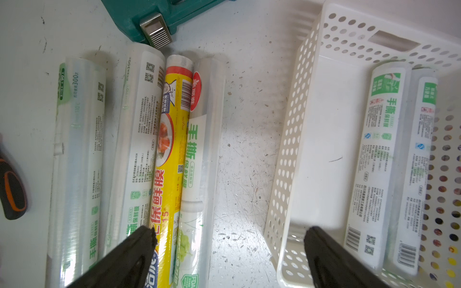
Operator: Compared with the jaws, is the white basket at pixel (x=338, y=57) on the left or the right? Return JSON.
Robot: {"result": "right"}
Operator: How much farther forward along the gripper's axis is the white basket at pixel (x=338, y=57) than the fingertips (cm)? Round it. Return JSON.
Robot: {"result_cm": 25}
